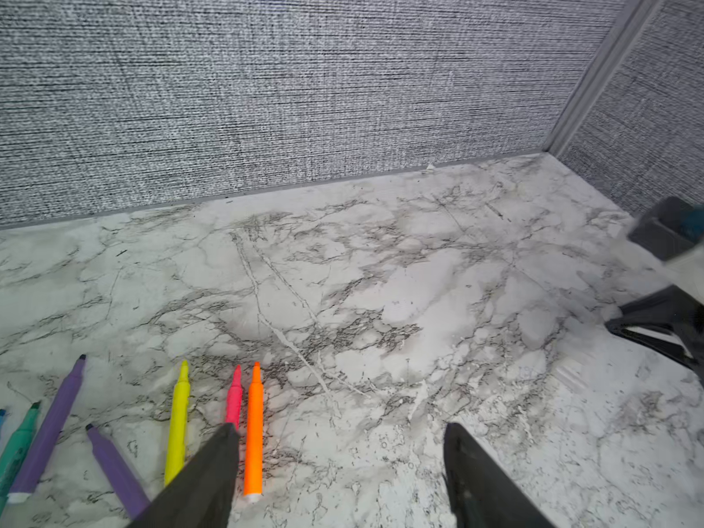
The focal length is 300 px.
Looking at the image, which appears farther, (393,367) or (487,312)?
(487,312)

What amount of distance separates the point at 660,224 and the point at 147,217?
58.9cm

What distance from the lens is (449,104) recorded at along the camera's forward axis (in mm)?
618

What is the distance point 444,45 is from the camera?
535 millimetres

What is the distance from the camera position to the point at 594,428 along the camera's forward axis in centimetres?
34.6

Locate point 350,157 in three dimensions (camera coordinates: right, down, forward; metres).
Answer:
(-0.004, -0.200, 0.601)

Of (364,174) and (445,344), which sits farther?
(364,174)

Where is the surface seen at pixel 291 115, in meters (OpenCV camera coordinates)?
(-0.104, -0.239, 0.507)

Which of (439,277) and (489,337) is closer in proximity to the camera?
(489,337)

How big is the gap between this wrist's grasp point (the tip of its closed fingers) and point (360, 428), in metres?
0.243

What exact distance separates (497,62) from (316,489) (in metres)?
0.727

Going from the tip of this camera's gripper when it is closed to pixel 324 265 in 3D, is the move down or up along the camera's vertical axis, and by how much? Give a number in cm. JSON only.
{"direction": "up", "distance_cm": 4.9}

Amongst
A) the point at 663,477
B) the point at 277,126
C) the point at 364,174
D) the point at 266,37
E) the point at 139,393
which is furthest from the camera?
the point at 364,174

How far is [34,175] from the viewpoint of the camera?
0.408m

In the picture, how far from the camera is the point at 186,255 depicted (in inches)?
16.21

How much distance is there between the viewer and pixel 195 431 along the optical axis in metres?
0.285

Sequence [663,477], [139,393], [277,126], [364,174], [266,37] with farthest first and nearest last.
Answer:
[364,174] > [277,126] > [266,37] > [663,477] > [139,393]

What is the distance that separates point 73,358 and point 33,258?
0.172 m

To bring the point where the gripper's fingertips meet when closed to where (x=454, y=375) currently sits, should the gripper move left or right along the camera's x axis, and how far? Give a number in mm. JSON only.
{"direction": "right", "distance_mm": 127}

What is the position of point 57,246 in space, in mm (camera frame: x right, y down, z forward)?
(-411, -23, 392)

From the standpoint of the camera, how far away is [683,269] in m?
0.230

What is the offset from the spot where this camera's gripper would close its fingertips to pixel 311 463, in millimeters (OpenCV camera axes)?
(-36, 131, 190)

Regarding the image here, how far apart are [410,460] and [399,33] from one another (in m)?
0.572

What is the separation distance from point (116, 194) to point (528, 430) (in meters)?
0.653

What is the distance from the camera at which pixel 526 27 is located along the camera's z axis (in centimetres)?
57.3

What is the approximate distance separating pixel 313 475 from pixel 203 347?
0.177m

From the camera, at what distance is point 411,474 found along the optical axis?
29.2 cm
